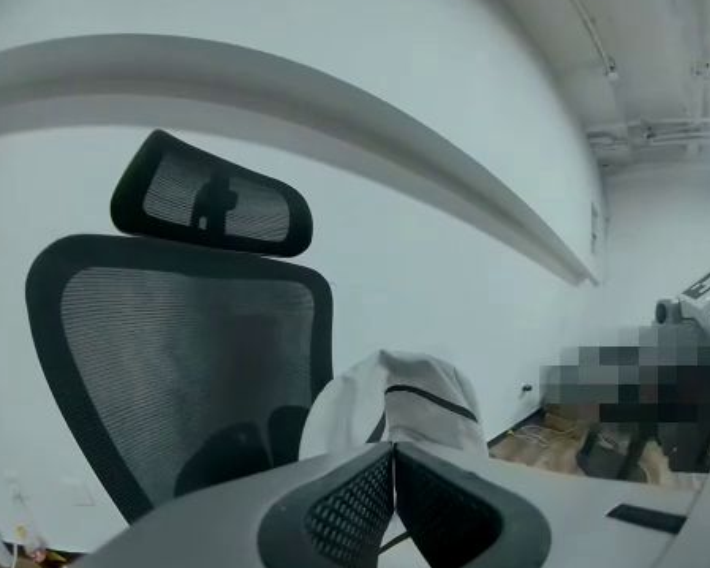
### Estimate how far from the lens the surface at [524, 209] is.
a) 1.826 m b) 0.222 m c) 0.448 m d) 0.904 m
d

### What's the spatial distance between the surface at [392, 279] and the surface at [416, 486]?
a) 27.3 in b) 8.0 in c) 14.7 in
a

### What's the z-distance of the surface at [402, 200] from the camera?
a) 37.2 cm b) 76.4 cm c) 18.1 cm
b

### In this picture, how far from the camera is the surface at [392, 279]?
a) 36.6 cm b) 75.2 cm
b

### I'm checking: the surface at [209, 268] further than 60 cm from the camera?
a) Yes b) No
b

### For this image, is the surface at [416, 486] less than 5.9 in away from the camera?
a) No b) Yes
b

